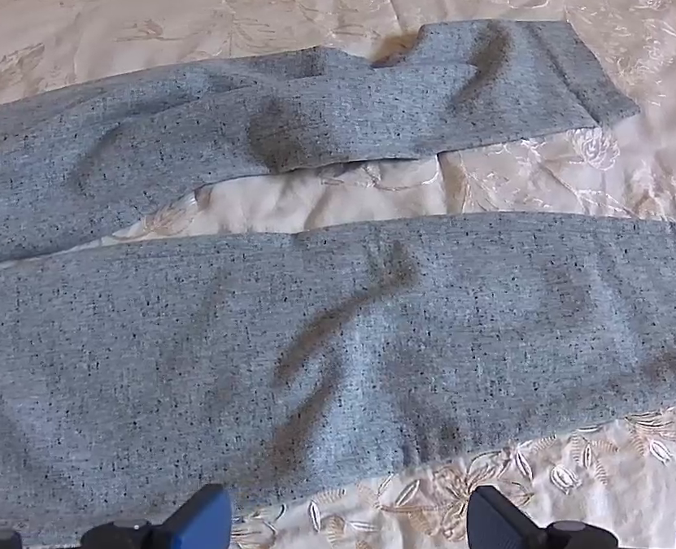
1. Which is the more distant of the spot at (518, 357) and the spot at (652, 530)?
the spot at (518, 357)
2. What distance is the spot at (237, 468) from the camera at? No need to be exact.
30 cm
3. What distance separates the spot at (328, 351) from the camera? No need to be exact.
34 cm
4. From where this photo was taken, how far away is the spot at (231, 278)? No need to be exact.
37 cm
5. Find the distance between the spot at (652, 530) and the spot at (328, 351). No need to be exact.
21 cm
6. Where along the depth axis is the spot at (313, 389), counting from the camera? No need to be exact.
32 cm
